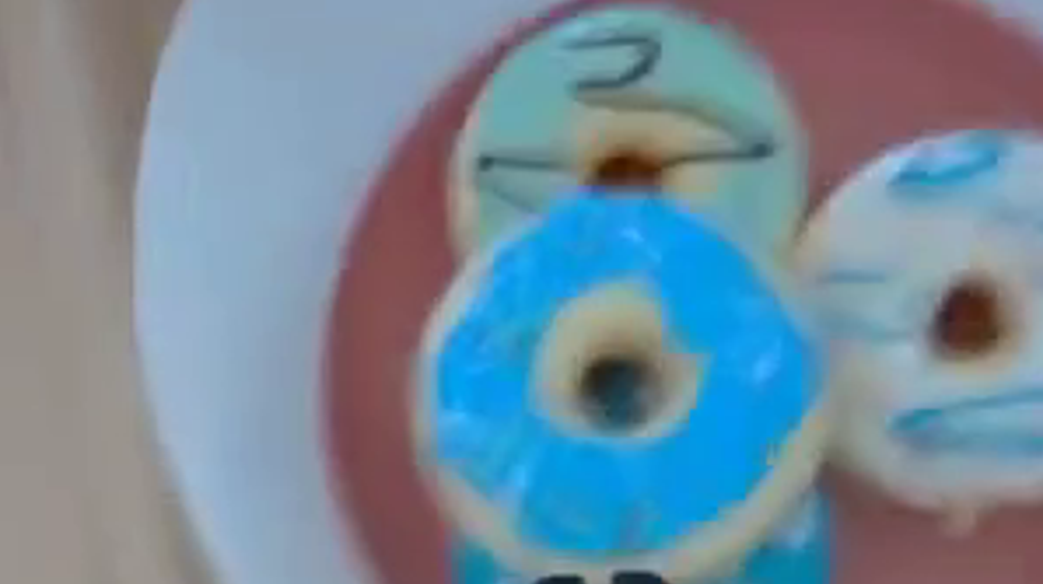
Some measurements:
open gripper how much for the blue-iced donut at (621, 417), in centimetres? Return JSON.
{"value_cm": 7.9}
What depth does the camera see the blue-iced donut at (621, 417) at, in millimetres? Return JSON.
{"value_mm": 221}
